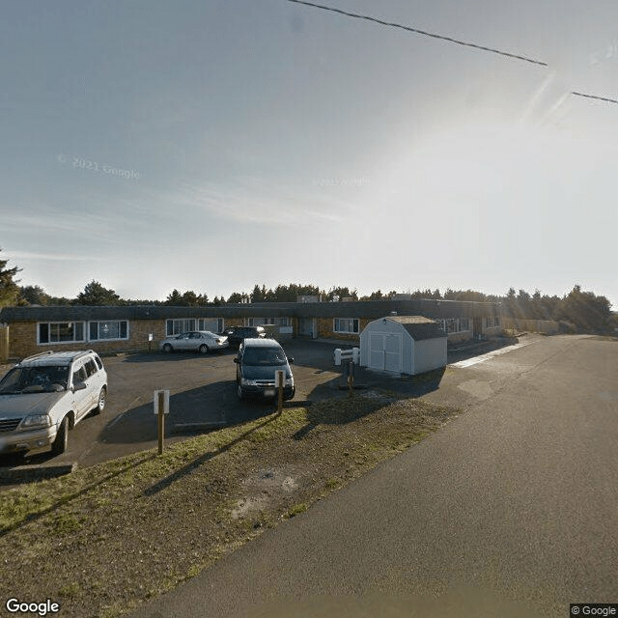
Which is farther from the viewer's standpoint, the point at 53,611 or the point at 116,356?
the point at 116,356

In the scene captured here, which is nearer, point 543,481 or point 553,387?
point 543,481

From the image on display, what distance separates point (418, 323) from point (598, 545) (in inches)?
551

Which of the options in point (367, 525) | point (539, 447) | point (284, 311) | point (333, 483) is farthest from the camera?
point (284, 311)

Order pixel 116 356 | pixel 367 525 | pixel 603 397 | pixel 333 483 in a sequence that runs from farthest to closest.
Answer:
1. pixel 116 356
2. pixel 603 397
3. pixel 333 483
4. pixel 367 525

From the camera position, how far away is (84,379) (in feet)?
31.5

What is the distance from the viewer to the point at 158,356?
74.6 feet

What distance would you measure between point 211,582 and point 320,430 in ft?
17.8

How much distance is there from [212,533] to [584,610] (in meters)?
4.59

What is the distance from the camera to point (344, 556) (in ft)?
14.7

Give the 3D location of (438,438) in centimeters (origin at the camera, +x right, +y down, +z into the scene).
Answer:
(339, 339, 884)

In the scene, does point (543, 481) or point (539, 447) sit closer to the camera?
point (543, 481)

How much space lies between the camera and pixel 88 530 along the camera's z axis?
4.95 metres

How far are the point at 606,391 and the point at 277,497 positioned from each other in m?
15.0

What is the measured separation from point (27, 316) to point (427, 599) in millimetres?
26759

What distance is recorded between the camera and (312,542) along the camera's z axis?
15.6 ft

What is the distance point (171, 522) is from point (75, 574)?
1.27 meters

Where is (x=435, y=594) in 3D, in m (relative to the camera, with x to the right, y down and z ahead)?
(1.45, 3.29, 3.90)

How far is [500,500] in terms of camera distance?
19.4ft

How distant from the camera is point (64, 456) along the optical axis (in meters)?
7.57

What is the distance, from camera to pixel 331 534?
4949 mm

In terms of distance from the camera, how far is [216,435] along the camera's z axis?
8.80 metres

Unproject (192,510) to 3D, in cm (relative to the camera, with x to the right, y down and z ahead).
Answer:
(-189, 326, 549)
